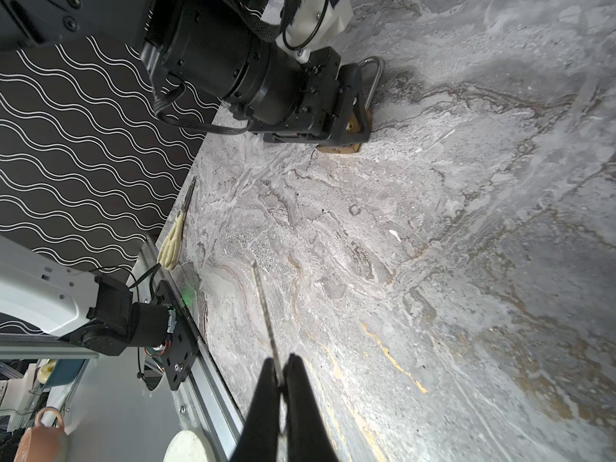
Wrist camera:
- Would the point at (433, 338) be farther from the viewpoint than the point at (481, 54)?
= no
- Can you tell me whether the point at (97, 389) or the point at (483, 449) is closer to the camera?
= point at (483, 449)
- What's the range from the camera to the point at (6, 173) in mm? A rough figure will do. Number only.
= 424
- Next: the point at (16, 215) or the point at (531, 125), which is closer to the camera?
= point at (531, 125)
- Find the real distance, not the image one, between the point at (483, 449) and the point at (16, 215). (Unit: mm) A rough figure will do. Number only.
= 751
